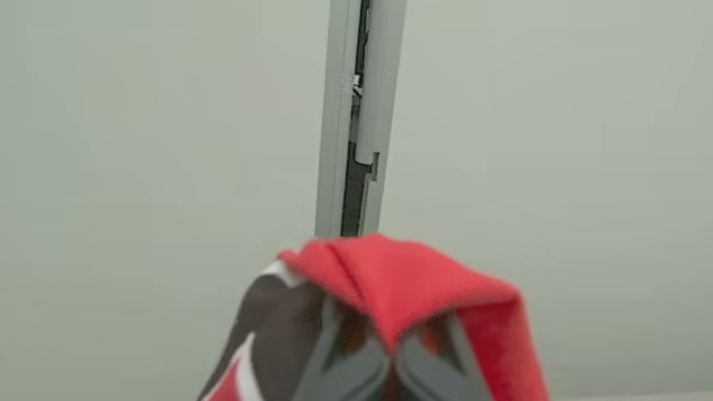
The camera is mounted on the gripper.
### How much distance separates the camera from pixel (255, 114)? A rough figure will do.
67 cm

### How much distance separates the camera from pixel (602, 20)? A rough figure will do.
70 cm

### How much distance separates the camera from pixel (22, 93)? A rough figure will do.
62 cm

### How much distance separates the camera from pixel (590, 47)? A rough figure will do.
71 cm

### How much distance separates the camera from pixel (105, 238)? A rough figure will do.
68 cm

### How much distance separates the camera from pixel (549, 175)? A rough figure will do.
76 cm

